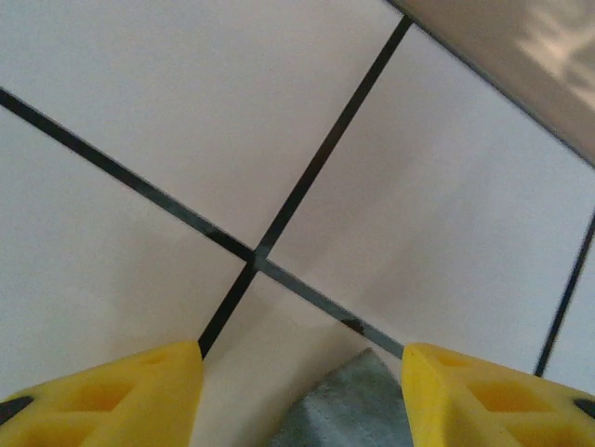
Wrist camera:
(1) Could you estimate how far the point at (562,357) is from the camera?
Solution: about 12.4 cm
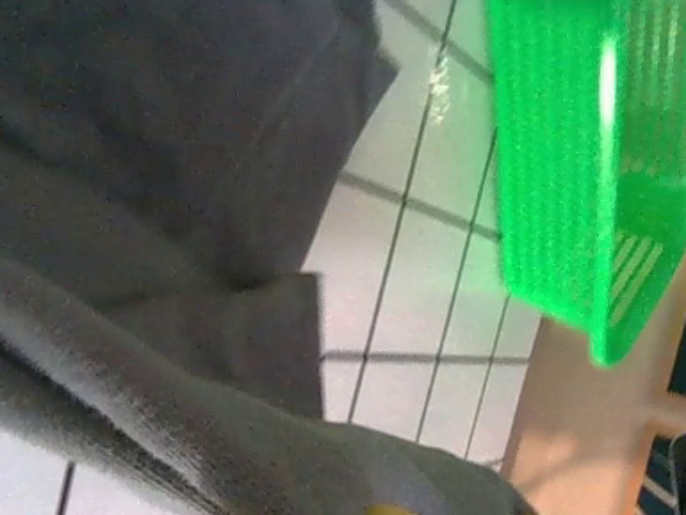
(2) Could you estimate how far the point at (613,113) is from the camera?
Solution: about 41.3 cm
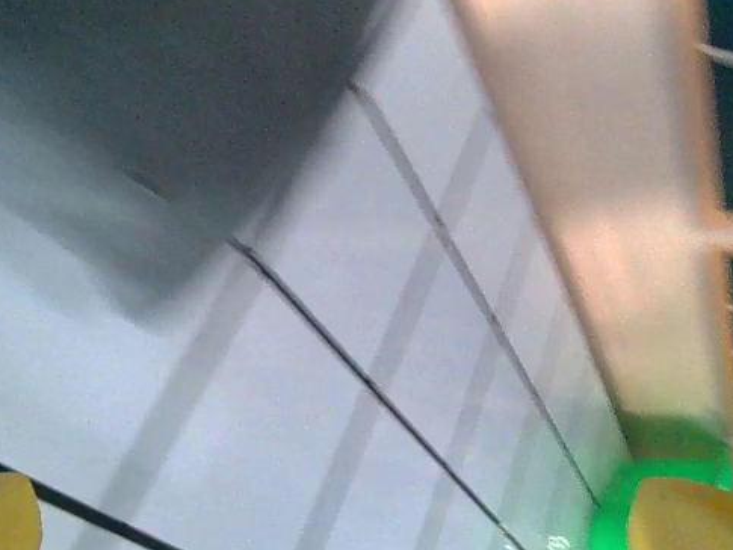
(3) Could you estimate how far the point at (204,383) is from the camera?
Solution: about 20.3 cm
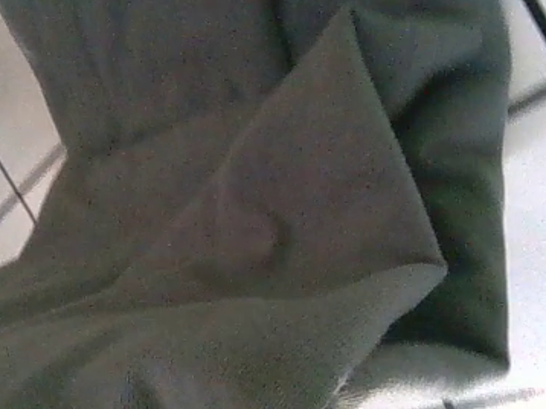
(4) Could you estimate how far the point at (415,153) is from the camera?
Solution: about 19.2 cm
